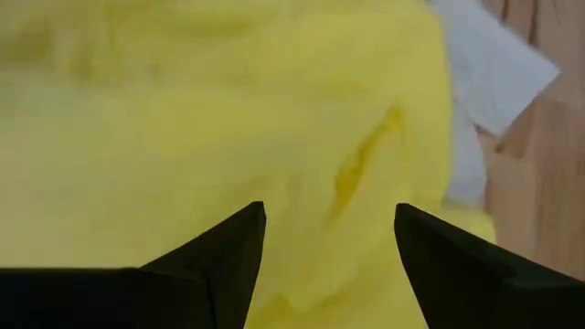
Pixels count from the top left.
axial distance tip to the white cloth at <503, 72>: 0.21 meters
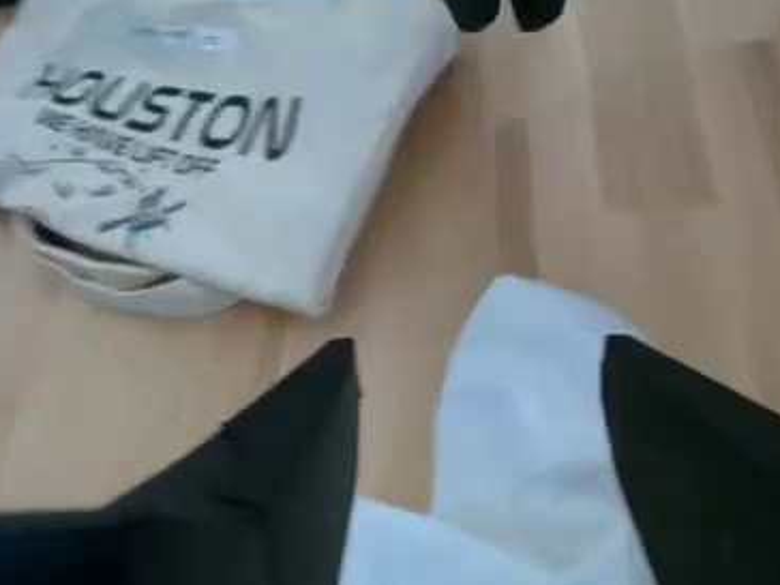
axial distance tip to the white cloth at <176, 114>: 0.26 meters
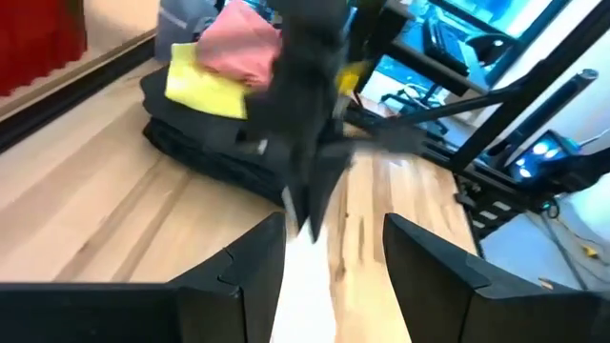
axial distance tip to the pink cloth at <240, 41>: 0.32 meters
